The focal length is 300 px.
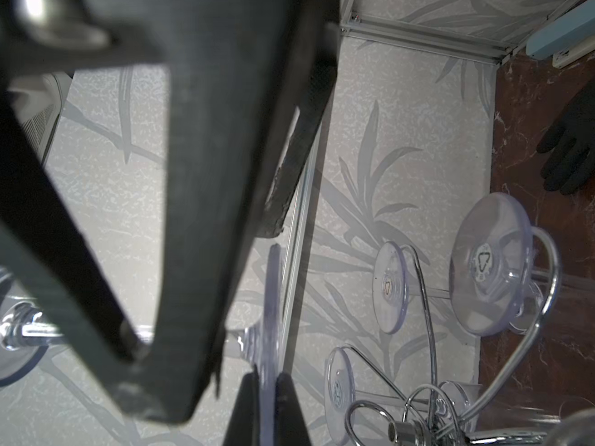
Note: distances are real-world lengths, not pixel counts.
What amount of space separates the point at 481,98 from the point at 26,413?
1.145 meters

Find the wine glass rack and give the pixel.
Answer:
(409, 437)

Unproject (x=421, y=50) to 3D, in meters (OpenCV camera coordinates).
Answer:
(0.293, -0.387, 0.753)

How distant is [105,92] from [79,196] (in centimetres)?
22.8

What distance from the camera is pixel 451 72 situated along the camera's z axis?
75.6 cm

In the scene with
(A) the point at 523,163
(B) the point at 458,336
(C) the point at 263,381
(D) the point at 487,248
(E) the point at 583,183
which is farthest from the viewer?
(B) the point at 458,336

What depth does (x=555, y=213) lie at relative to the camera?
1.709 ft

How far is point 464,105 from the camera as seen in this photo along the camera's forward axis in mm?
748

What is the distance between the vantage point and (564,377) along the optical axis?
0.464m

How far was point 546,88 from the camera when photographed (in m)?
0.577

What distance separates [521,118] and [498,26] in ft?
0.739

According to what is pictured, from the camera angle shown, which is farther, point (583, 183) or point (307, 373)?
point (307, 373)

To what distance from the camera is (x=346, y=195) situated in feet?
2.259

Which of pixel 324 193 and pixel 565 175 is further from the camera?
pixel 324 193

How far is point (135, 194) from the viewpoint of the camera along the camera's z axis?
0.629 metres

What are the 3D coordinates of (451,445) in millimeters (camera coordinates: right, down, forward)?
(88, 121, 190)

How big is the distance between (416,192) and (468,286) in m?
0.555

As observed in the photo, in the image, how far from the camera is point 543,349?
1.642ft
